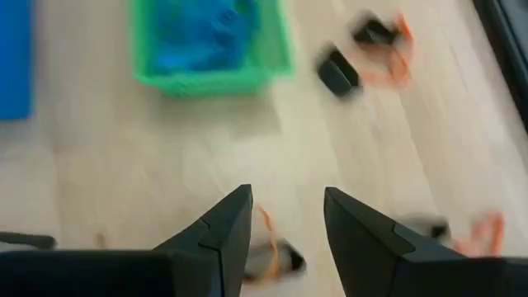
**If I want the fingers aimed exactly at the green basket seen at <268, 58>, how do I shift them without going forward?**
You'd go 0.8cm left and 4.7cm up.

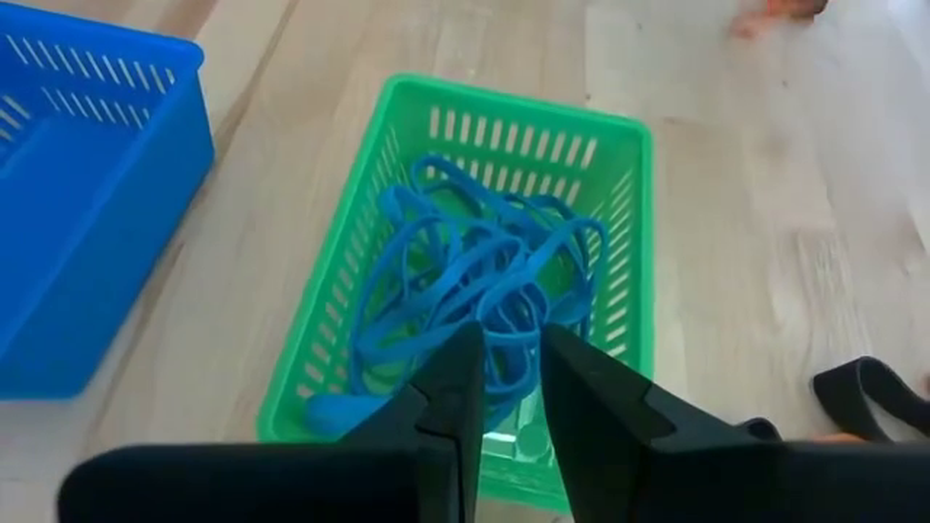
**If I want the fingers aimed exactly at the blue basket seen at <105, 128>, how do I shift them without going forward?**
You'd go 19.2cm left and 3.6cm up.

